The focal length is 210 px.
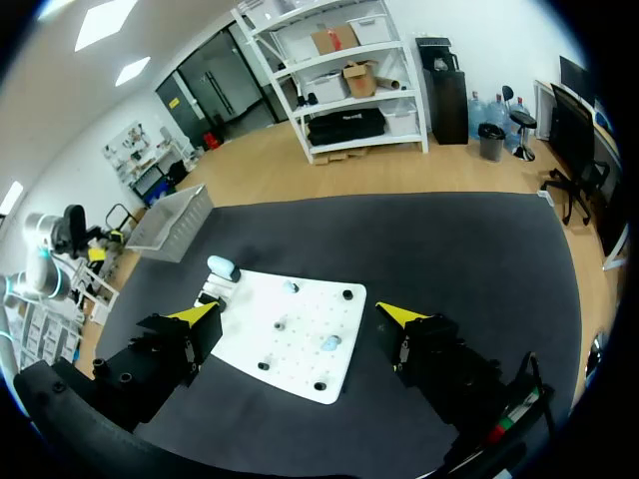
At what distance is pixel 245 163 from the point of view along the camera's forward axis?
9.603 ft

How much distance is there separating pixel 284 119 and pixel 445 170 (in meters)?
3.286

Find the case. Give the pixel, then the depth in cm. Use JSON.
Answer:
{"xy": [223, 268], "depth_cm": 32.3}

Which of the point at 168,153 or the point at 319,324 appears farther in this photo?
the point at 168,153

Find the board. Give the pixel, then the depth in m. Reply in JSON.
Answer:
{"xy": [289, 334], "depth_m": 0.259}

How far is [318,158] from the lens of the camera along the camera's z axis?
6.875ft

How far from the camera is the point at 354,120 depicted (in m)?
1.745

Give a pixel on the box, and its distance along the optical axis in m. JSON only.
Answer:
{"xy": [180, 222], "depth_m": 0.483}

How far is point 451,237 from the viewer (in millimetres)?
264

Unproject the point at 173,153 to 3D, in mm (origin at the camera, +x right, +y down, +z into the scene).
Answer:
(-3357, -2029, 4326)

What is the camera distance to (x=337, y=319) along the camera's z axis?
250mm

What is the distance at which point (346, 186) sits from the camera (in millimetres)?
1677

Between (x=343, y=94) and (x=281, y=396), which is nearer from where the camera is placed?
(x=281, y=396)

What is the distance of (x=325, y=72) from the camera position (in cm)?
162.0

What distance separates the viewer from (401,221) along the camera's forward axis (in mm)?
321

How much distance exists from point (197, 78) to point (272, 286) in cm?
500.9

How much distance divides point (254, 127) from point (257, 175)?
2.238 meters

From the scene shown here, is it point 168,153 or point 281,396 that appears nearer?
point 281,396

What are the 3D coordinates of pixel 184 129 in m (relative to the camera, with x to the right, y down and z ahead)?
(-3.188, -2.731, 4.400)

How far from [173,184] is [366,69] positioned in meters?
4.363
